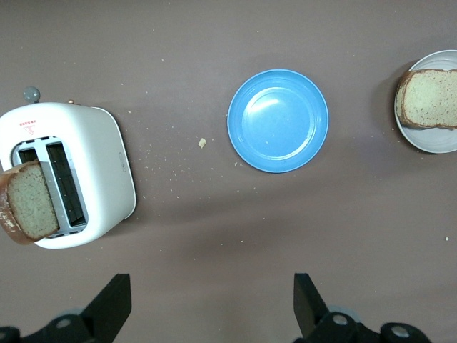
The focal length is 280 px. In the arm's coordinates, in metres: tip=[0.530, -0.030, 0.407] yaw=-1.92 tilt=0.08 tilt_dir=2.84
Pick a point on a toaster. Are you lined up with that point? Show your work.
Toaster: at (89, 171)
Where the gripper would land: (224, 170)
Offset right in the picture ≈ -0.199 m
Offset up in the picture ≈ 0.029 m
Picture right, in the arm's axes = (cos(yaw), sin(yaw)) = (cos(-1.92), sin(-1.92)) = (-0.342, -0.940)
Picture up, in the arm's axes = (-sin(yaw), cos(yaw)) = (0.940, -0.342)
Move = offset right · picture right + offset up · picture up = -0.199 · (-0.342, -0.940) + 0.029 · (0.940, -0.342) = (0.095, 0.177) m
Target = tip + move = (0.530, -0.030) + (0.095, 0.177) = (0.625, 0.147) m
Length of the move = √(0.095² + 0.177²) = 0.201 m
Lined up (within 0.02 m)? 0.201 ≥ 0.02, so no
